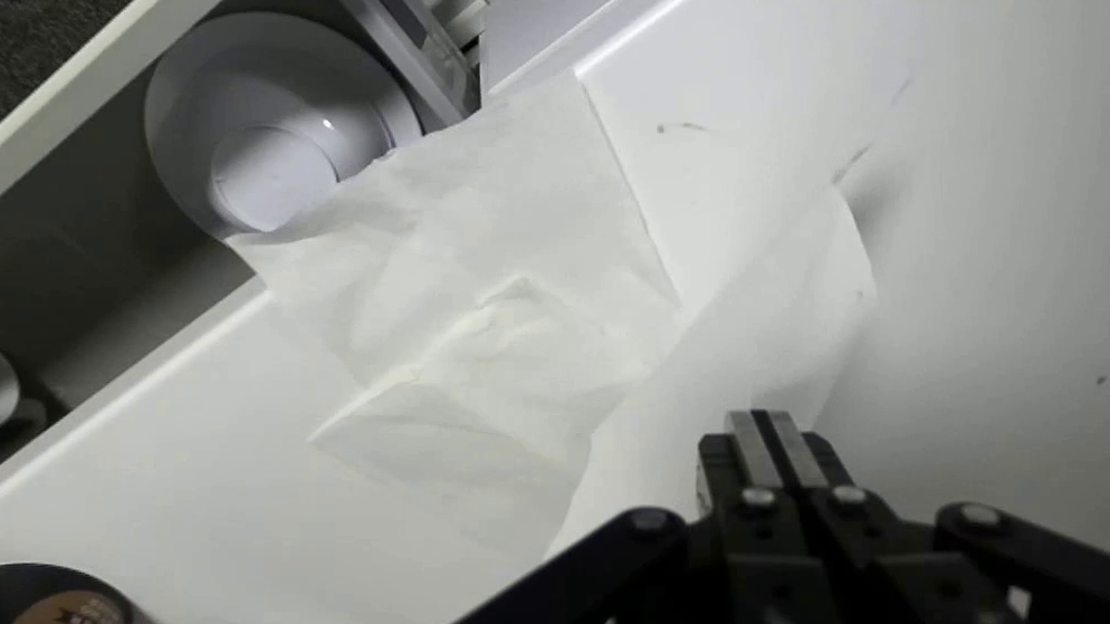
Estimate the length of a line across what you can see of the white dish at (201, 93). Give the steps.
True size ~ 15.1 cm
Opposite edges: (160, 177), (360, 47)
Size in pixels = sqrt((360 - 160)**2 + (177 - 47)**2) = 239 px
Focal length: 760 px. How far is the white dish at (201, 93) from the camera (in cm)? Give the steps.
Depth = focal length * true size / size in pixels = 760 * 15.1 / 239 = 48.0 cm
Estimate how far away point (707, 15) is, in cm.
28.2
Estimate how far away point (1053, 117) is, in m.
0.327
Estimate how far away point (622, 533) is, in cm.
11.6
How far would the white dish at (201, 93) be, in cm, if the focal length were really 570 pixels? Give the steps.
Depth = focal length * true size / size in pixels = 570 * 15.1 / 239 = 36.0 cm
